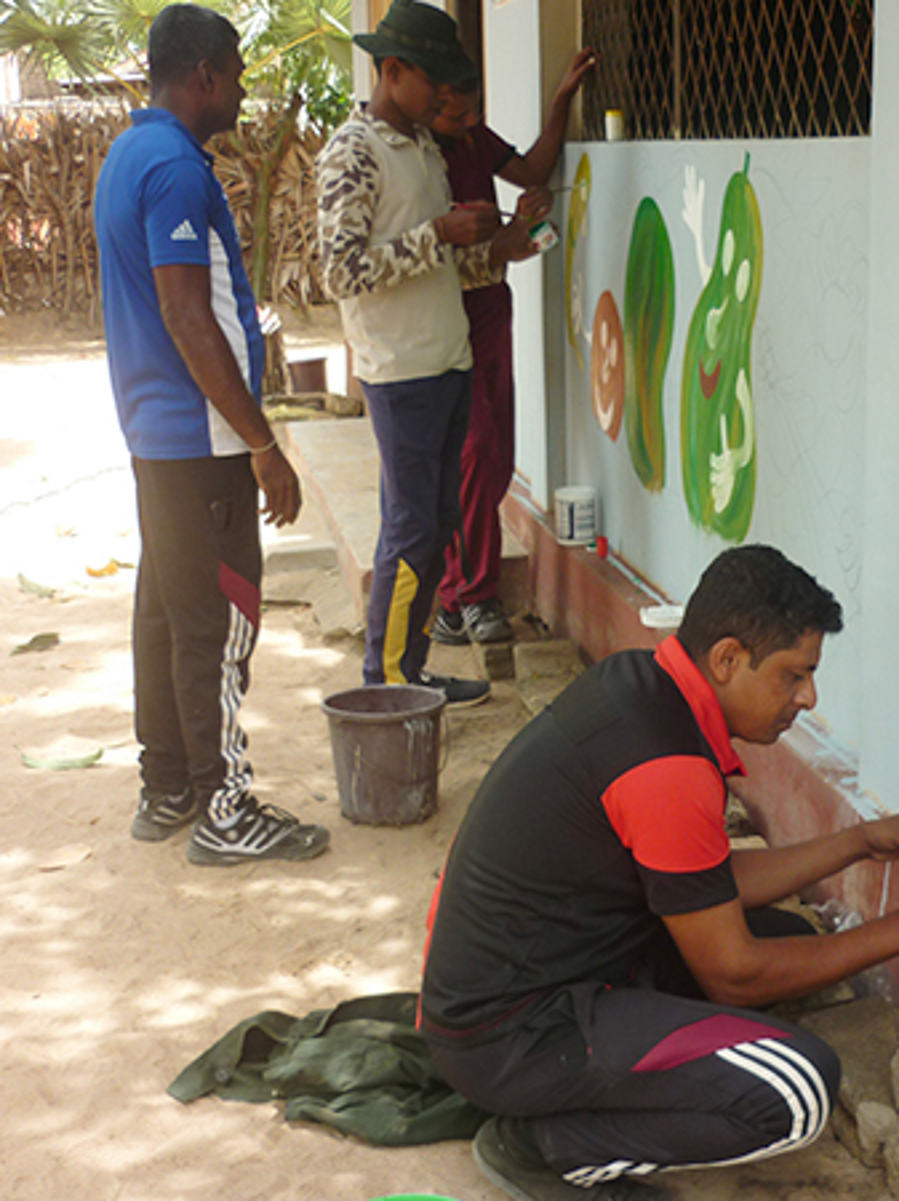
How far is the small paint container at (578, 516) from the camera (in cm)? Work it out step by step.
Edges: (575, 485), (575, 546)
Physical span ≈ 22.4 cm
Span in the image = 546 − 485 = 61 px
Focal length ≈ 1500 px
Depth = focal length × physical span ÷ span in the image = 1500 × 22.4 ÷ 61 = 550.8 cm
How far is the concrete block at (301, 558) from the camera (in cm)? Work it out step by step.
Edges: (264, 561), (337, 553)
Physical span ≈ 33.4 cm
Span in the image = √((337 − 264)² + (561 − 553)²) = 73 px
Depth = focal length × physical span ÷ span in the image = 1500 × 33.4 ÷ 73 = 686.3 cm
